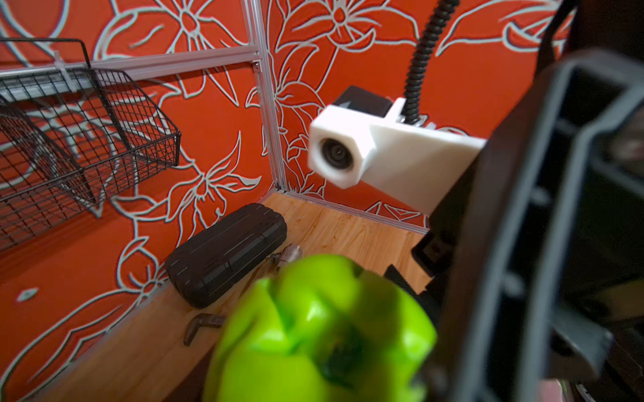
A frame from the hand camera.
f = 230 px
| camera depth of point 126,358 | 15.0 in |
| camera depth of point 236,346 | 2.4 in |
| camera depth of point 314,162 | 4.9 in |
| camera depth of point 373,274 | 3.2 in |
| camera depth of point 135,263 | 18.2 in |
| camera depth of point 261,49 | 24.0 in |
